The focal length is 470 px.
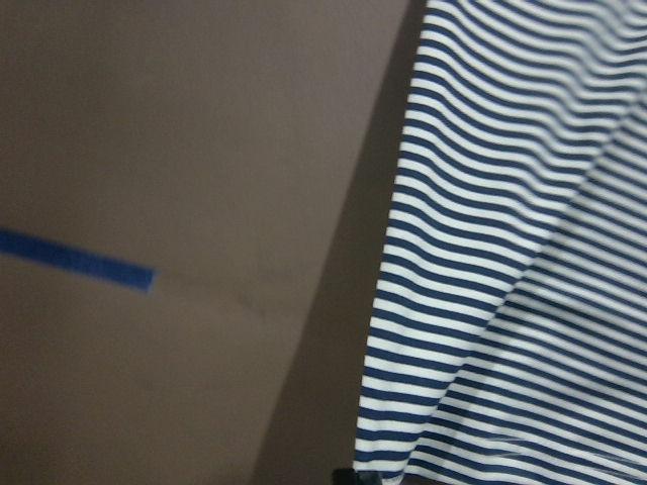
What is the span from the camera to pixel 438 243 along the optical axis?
0.577ft

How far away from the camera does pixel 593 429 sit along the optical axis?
211 mm

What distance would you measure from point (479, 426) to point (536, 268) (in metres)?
0.073

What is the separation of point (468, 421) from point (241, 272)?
11.8cm

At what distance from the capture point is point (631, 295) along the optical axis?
20.6 centimetres

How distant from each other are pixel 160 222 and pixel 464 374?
14.5cm

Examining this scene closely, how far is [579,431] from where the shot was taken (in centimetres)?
21.1

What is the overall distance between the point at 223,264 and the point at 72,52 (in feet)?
0.337

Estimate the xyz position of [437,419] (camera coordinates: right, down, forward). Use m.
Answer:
(0.049, 0.076, 0.205)

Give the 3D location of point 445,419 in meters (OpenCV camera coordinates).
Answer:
(0.053, 0.076, 0.205)

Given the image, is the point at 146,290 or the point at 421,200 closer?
the point at 421,200

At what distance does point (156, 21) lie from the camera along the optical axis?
0.613 ft

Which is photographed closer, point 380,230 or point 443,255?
point 443,255

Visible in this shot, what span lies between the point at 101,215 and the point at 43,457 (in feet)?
0.355

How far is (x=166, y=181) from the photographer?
19.4 centimetres

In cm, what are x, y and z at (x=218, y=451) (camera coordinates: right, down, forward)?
(-4.7, 9.2, 20.9)

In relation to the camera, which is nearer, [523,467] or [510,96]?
[510,96]

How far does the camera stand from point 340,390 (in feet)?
0.694

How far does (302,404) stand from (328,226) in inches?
3.17

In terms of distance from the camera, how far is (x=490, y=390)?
0.670 ft

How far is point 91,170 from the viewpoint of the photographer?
0.625 feet
